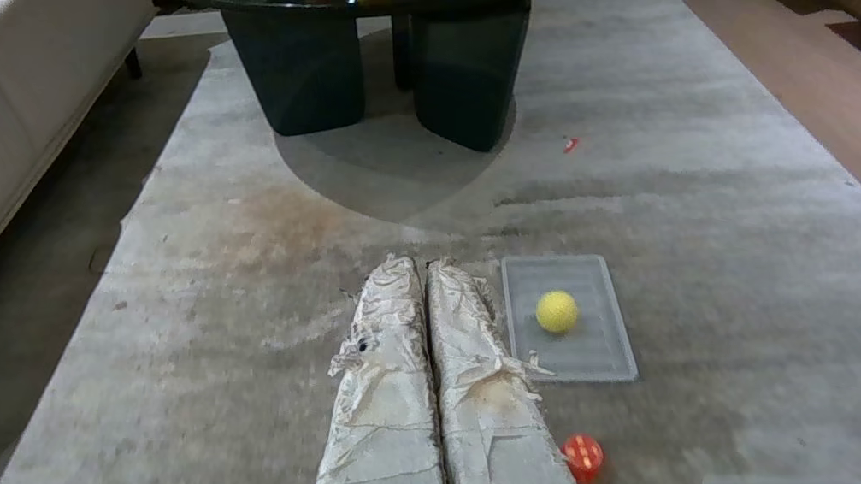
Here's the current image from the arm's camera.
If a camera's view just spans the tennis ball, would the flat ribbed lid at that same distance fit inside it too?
No.
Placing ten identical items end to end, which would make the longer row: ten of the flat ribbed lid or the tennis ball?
The flat ribbed lid.
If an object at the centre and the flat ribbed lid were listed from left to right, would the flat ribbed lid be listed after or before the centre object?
After.
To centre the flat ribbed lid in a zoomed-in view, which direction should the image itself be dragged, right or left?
Left.
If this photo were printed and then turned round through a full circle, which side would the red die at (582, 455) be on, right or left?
Right.
